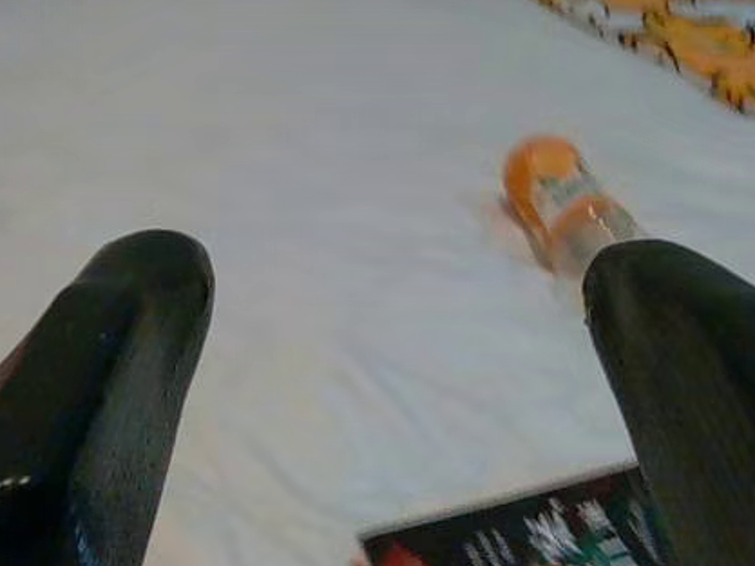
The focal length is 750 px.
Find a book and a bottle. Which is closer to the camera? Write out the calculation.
Book: at (571, 557), depth ~ 27.0 cm
Bottle: at (571, 217), depth ~ 46.4 cm
Depths: 27.0 < 46.4
Answer: book
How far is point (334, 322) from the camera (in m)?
0.405
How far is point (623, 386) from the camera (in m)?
0.094
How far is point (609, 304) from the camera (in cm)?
9.8
